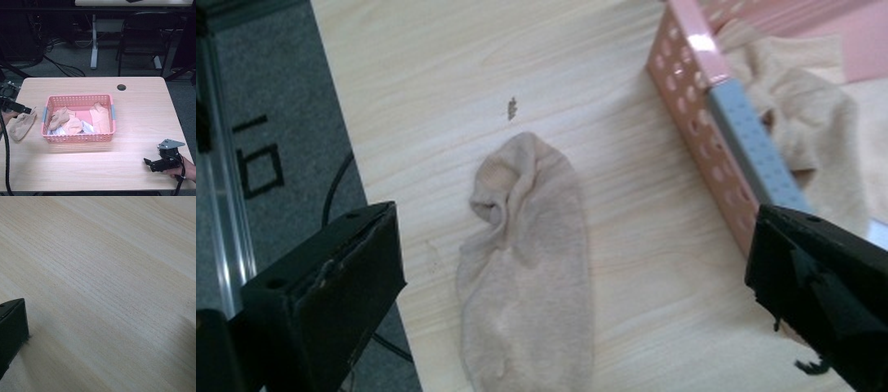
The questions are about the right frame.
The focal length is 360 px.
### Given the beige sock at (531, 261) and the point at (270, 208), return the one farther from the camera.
Probably the point at (270, 208).

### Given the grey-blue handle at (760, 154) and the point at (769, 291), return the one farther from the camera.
Probably the grey-blue handle at (760, 154).

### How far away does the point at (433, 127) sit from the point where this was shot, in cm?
Close to 23.8 cm.

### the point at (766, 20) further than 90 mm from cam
yes

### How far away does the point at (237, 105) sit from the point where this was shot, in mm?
Estimated at 956 mm.

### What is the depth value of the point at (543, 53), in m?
It's 0.242 m away.

